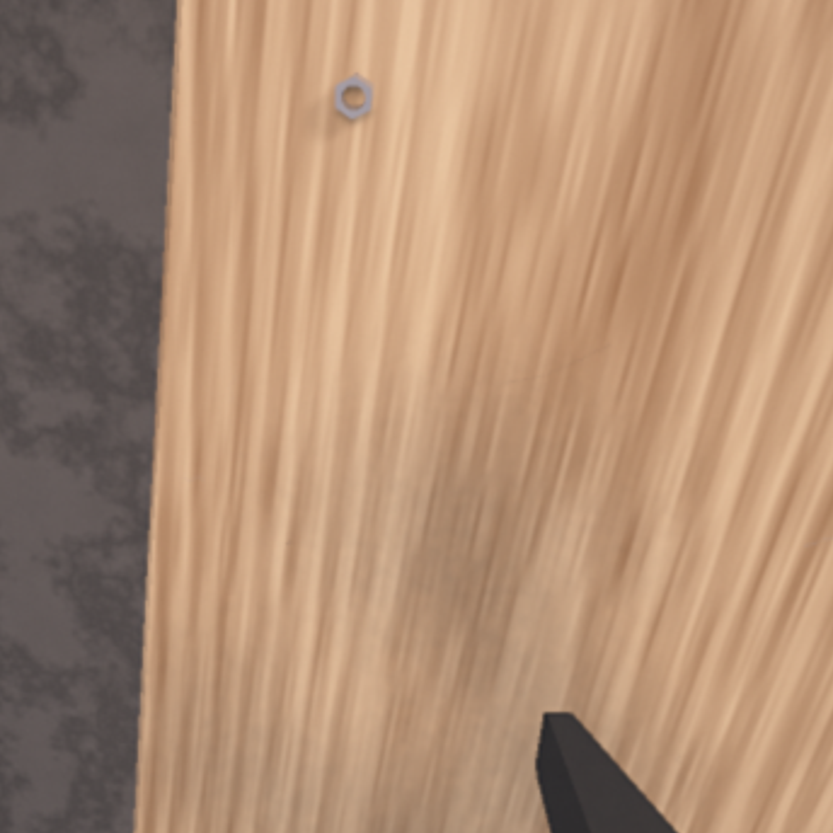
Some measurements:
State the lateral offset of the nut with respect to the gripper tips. Right 0.033m
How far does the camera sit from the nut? Roughly 0.341m
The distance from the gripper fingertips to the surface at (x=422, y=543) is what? Roughly 0.267m
